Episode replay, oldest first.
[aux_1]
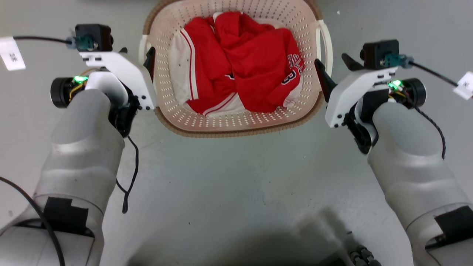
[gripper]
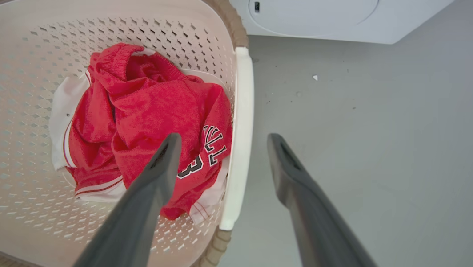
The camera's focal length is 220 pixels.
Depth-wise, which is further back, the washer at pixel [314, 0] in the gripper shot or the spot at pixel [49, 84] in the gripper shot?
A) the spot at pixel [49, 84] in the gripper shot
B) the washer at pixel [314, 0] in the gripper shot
A
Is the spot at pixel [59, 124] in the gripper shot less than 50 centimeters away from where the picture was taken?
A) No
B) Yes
B
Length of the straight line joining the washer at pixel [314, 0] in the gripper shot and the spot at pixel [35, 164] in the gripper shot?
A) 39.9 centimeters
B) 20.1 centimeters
A
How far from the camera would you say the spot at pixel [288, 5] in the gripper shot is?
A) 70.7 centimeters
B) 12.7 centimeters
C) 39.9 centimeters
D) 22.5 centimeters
D
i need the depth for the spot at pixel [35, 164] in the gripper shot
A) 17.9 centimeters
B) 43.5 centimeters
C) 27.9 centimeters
C
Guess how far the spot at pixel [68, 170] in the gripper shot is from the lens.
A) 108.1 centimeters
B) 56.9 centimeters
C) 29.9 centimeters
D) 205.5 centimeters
C
